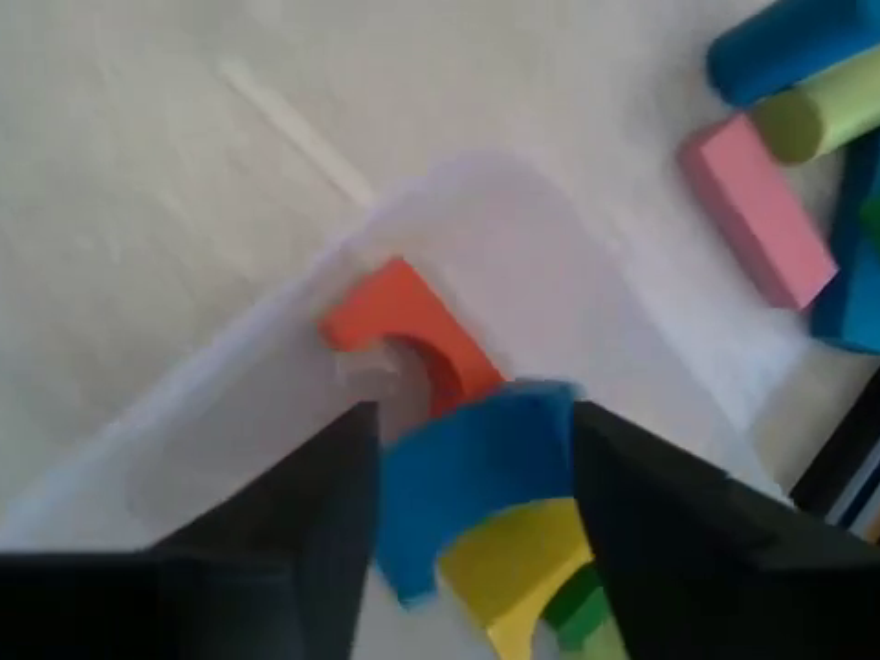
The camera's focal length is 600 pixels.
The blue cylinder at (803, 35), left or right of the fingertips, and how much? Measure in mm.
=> Right 114 millimetres.
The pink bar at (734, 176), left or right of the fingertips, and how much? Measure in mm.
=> Right 103 millimetres.
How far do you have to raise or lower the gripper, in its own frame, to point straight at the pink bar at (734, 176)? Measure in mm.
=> Up 32 millimetres.
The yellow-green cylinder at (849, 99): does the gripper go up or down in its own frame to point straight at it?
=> Up.
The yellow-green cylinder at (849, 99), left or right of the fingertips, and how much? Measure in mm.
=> Right 143 millimetres.
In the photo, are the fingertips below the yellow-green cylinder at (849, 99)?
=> Yes.
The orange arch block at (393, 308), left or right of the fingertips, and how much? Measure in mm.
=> Left 21 millimetres.
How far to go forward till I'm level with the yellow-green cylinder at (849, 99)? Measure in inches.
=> Roughly 5.4 inches.
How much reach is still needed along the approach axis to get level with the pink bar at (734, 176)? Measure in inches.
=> Roughly 5.1 inches.
